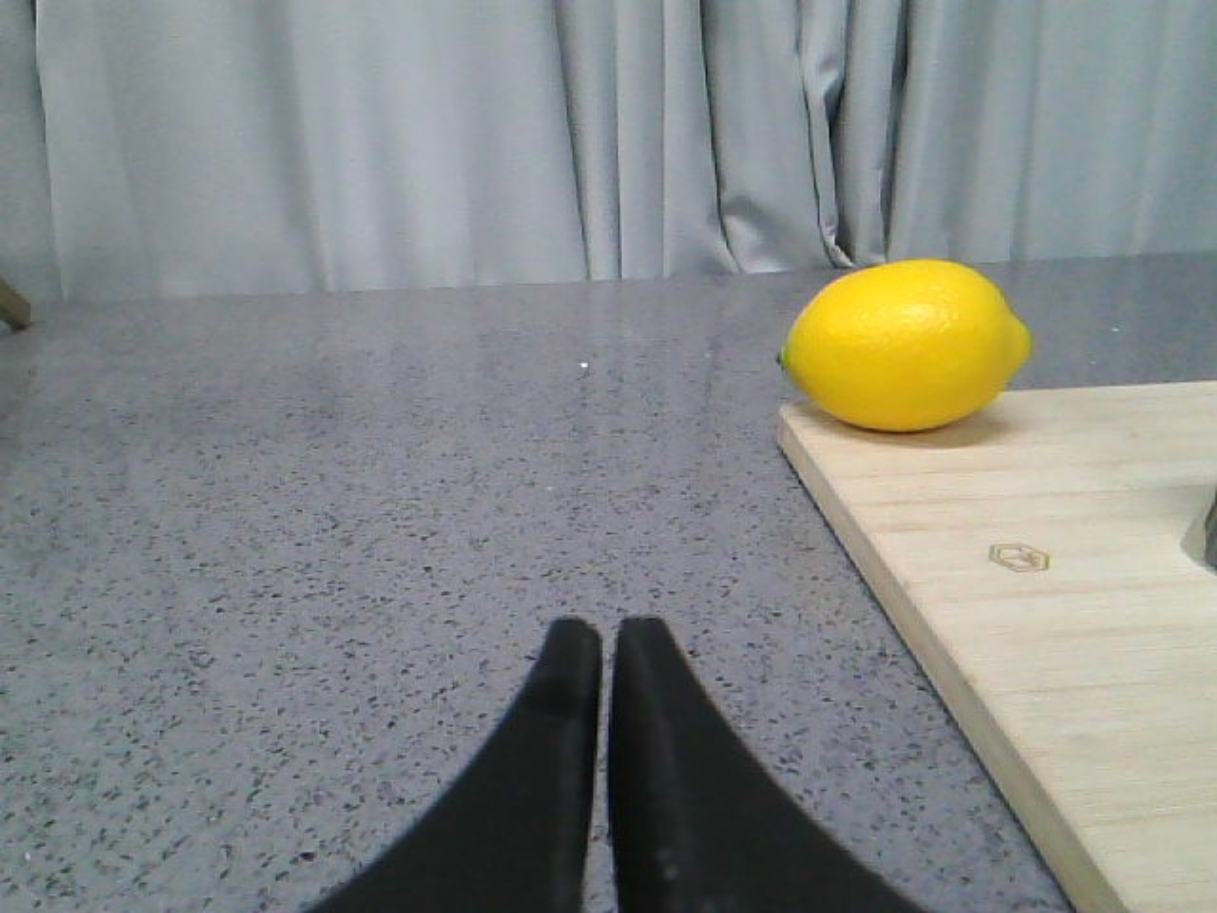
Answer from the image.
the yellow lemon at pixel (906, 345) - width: 71 mm
